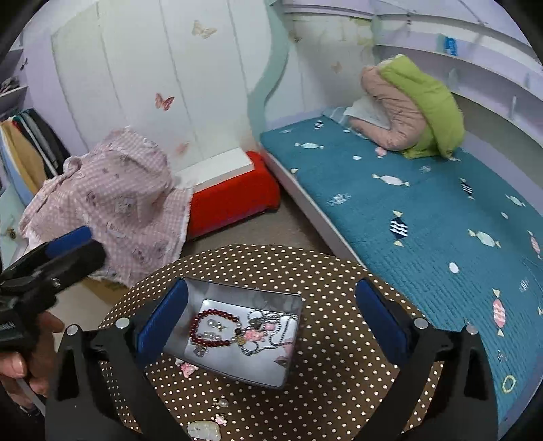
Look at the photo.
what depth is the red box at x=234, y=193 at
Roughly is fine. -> Looks like 119 cm.
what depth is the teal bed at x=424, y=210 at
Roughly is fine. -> Looks like 65 cm.
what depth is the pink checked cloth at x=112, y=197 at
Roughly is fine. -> Looks like 65 cm.
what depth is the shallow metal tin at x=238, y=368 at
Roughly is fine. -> Looks like 20 cm.
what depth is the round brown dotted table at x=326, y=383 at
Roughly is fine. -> Looks like 17 cm.
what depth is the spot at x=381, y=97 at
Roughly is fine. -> Looks like 89 cm.
